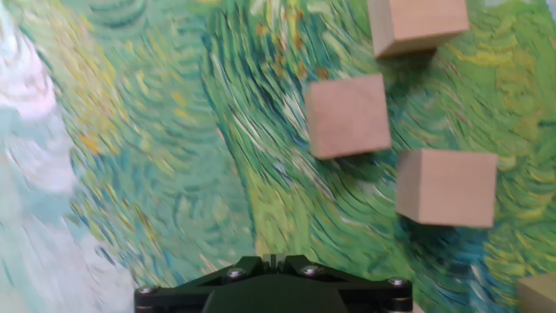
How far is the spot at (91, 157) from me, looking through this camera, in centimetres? 35.9
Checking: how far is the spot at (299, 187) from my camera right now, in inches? 14.4
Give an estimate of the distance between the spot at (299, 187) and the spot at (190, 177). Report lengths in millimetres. 101
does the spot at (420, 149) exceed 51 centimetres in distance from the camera nope
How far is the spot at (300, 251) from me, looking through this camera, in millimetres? 368
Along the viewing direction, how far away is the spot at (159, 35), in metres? 0.359
